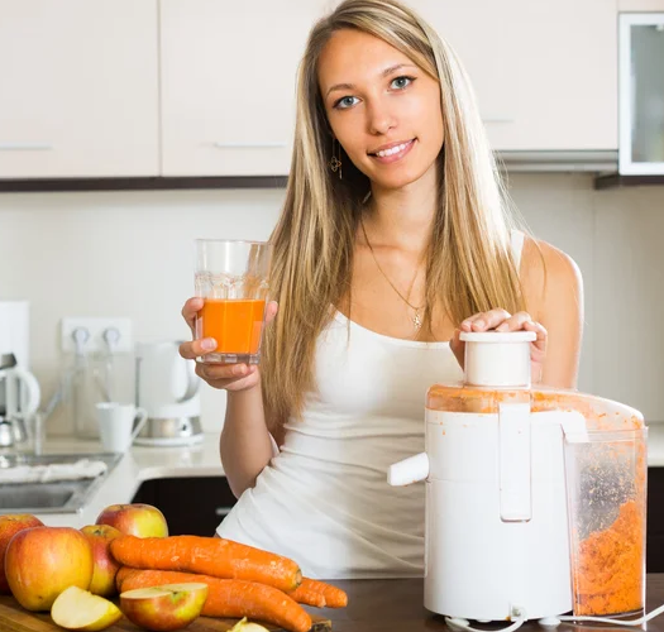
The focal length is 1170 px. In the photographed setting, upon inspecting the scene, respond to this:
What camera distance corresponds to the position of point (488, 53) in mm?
2692

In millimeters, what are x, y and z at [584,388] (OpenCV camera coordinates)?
(666, 191, 3061)

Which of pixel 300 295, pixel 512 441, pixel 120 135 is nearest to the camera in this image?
pixel 512 441

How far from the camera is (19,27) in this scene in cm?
271

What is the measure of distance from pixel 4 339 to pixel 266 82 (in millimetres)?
884

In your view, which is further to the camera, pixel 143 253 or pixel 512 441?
pixel 143 253

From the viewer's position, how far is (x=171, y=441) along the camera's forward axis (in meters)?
2.80

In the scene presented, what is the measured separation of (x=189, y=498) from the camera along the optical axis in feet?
8.41

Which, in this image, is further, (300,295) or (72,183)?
(72,183)

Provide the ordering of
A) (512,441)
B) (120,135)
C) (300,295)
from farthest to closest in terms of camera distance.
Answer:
1. (120,135)
2. (300,295)
3. (512,441)

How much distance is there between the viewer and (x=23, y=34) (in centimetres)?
271

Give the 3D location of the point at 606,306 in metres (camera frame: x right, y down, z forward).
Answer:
(0.72, -0.02, 3.05)

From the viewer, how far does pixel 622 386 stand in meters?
3.06

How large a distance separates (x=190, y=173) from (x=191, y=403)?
562 millimetres

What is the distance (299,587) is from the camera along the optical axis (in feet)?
3.58

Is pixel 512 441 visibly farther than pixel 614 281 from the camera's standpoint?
No

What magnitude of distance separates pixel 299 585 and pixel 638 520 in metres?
0.33

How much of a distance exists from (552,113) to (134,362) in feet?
4.00

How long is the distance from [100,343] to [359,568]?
164 centimetres

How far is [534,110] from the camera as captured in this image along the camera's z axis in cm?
270

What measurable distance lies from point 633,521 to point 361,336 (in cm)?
61

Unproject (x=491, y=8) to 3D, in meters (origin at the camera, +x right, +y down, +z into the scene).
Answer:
(0.37, -0.71, 2.70)

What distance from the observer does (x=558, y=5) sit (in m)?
2.70
